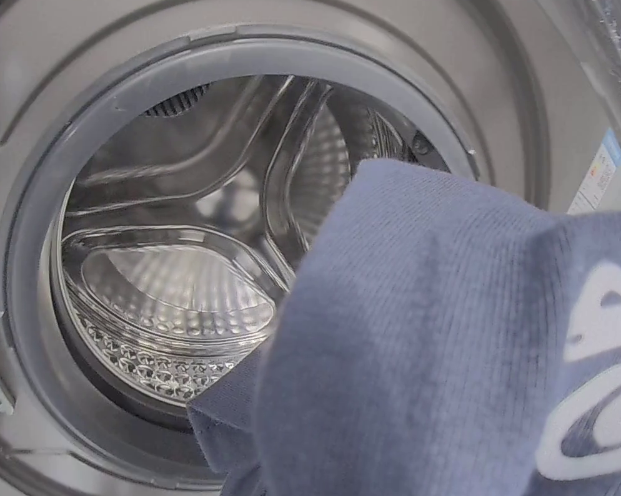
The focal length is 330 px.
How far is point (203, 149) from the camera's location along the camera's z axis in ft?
1.344

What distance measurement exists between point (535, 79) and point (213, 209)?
1.262 ft

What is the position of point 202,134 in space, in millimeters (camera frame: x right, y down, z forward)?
(-133, -138, 404)

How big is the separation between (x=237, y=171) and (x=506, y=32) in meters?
0.336

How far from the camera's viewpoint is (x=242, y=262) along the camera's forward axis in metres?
0.491

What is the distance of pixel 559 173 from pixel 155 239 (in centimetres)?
46.8

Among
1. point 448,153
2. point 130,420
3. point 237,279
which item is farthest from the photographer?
point 237,279

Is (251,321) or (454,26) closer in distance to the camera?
(454,26)

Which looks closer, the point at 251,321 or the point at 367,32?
the point at 367,32

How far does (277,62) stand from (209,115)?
290 millimetres

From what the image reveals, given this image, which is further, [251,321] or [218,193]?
[251,321]

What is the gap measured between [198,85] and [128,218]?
340mm

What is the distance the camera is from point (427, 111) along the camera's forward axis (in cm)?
17.0

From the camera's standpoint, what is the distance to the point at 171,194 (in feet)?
1.376

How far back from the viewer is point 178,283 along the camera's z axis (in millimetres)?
467

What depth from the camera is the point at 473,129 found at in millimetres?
192

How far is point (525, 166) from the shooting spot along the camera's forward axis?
0.700ft

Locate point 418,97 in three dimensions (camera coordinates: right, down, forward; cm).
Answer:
(5.3, -8.3, 16.5)

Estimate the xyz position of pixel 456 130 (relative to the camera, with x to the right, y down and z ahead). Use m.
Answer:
(0.084, -0.076, 0.184)

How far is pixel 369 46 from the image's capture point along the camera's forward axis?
151mm

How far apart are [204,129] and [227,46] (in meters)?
0.293

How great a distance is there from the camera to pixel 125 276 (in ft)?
1.471

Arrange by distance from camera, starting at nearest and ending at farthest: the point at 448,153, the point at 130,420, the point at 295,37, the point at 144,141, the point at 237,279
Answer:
the point at 295,37 < the point at 448,153 < the point at 130,420 < the point at 144,141 < the point at 237,279
